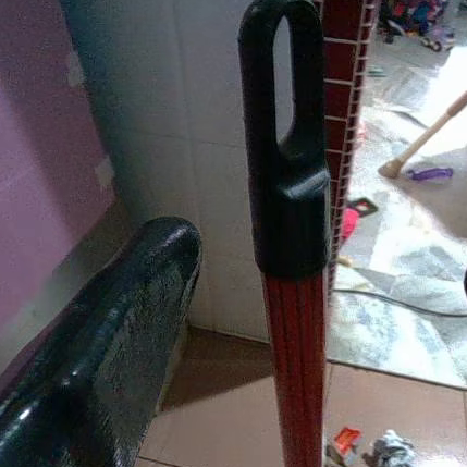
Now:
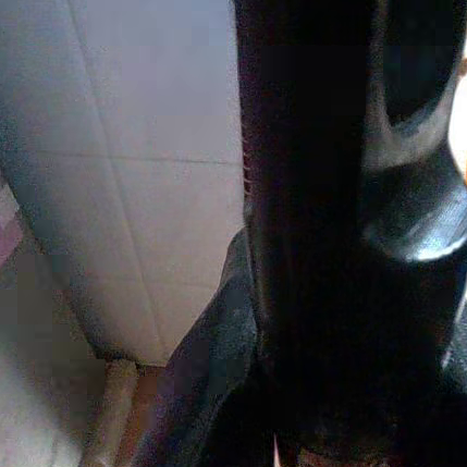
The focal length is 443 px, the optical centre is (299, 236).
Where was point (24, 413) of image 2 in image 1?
hidden
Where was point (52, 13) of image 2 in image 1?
[160, 17]
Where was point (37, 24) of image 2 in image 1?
[147, 25]
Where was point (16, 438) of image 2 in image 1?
hidden
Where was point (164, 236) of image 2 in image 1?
[227, 213]
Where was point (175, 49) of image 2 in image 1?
hidden
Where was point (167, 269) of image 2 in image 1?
[225, 242]
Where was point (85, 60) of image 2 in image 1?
[181, 56]
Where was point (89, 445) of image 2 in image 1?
hidden
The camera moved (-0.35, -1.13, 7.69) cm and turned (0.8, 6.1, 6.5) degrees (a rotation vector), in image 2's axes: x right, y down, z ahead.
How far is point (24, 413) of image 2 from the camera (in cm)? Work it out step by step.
In image 1: hidden, so can't triangulate
Depth ≈ 55.6 cm
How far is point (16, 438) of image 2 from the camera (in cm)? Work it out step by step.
In image 1: hidden, so can't triangulate
Depth ≈ 54.3 cm
